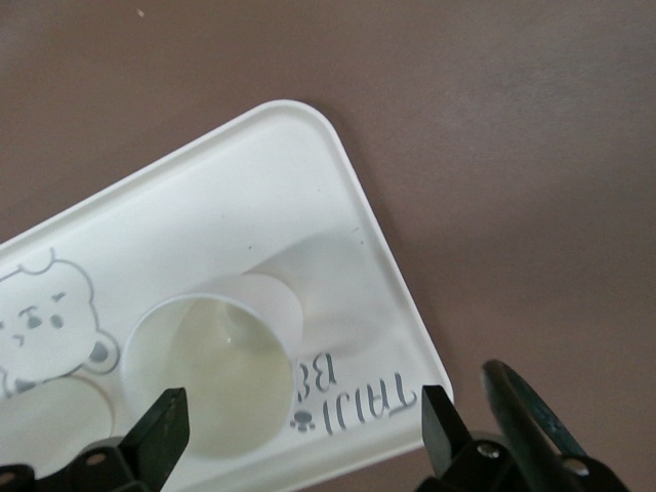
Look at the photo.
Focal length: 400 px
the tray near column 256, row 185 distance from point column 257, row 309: 3 inches
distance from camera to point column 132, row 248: 10 inches
